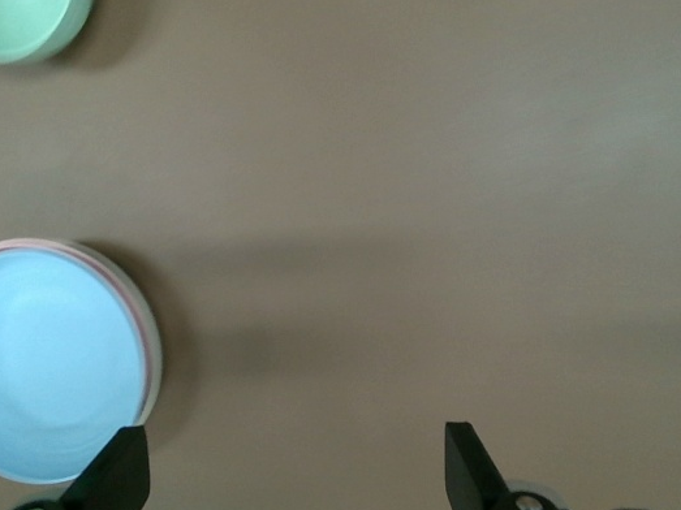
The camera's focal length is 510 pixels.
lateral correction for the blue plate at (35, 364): left
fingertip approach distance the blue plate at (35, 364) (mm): 265
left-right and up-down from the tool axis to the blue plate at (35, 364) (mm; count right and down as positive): (-242, 72)
